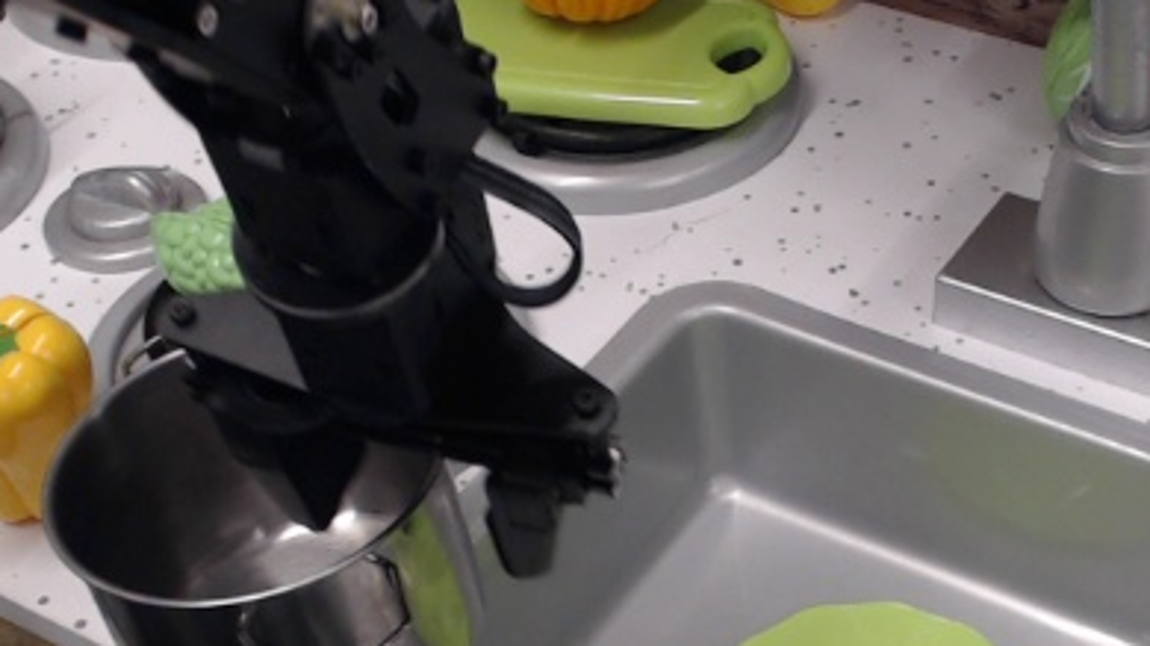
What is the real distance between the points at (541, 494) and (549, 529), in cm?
1.7
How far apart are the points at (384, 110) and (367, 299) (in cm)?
4.6
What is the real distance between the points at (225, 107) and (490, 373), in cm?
8.7
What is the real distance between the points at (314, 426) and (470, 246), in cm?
7.2
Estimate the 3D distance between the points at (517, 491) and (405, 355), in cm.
4.3
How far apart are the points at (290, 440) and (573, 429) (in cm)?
7.9
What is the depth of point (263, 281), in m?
0.34
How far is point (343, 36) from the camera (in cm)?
27.8
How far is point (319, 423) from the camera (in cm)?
40.6
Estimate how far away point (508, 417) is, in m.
0.38
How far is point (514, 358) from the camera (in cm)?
38.3
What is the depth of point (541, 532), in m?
0.40
